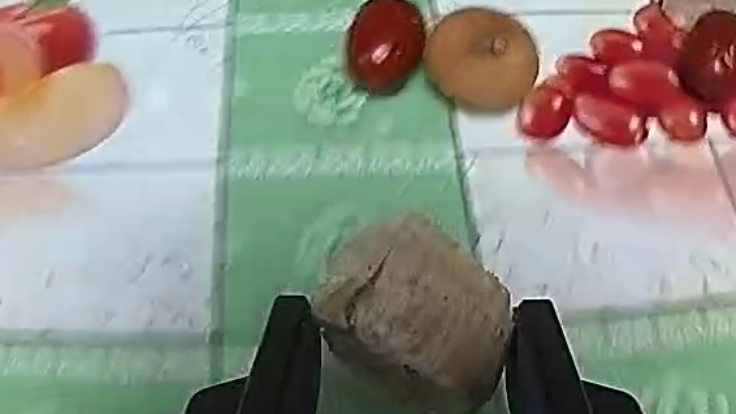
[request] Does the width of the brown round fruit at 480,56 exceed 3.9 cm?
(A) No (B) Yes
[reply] A
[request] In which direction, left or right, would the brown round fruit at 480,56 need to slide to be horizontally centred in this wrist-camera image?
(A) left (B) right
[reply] A
